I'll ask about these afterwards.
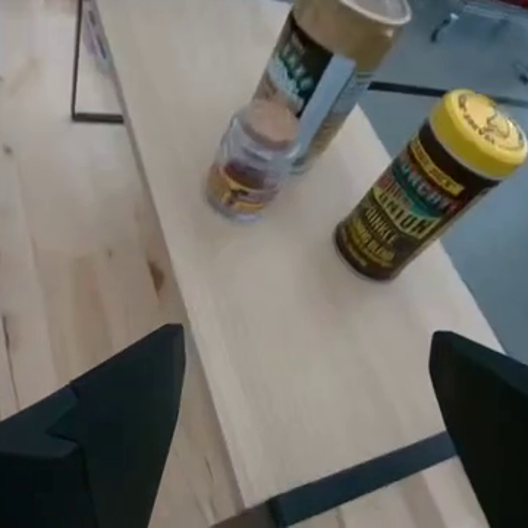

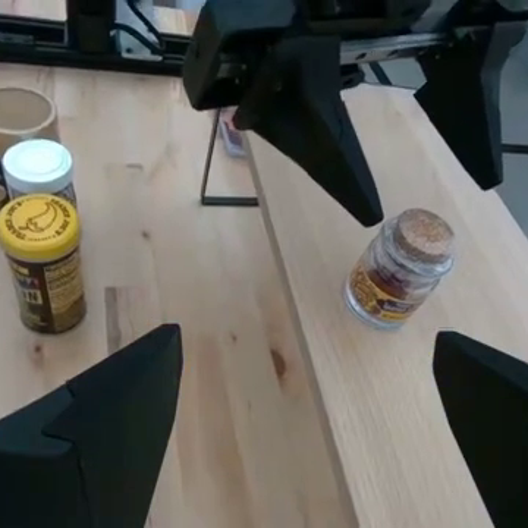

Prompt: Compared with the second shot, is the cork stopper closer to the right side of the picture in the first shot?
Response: No

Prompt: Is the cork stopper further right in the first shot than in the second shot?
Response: No

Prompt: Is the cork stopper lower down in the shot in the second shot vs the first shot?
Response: Yes

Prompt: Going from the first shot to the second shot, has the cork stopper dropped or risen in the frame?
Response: Dropped

